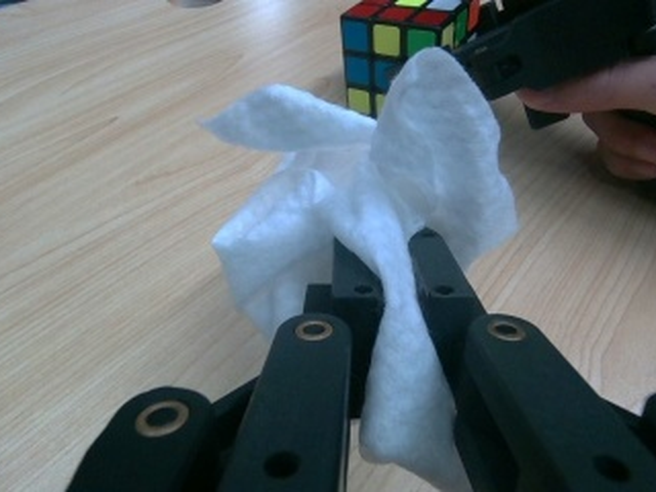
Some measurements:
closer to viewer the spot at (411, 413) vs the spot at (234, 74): The spot at (411, 413)
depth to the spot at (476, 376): 68 mm
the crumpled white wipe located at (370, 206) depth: 100 mm
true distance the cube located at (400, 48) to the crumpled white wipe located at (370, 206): 155 mm
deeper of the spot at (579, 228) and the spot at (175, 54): The spot at (175, 54)
